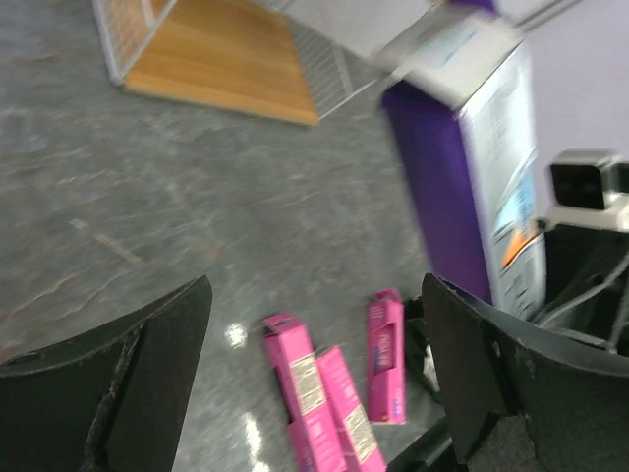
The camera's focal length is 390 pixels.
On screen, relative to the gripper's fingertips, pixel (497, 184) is higher.
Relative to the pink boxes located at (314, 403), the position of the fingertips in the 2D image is higher.
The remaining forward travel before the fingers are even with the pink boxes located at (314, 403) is 41 millimeters.
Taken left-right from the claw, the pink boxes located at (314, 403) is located 4 millimeters left.
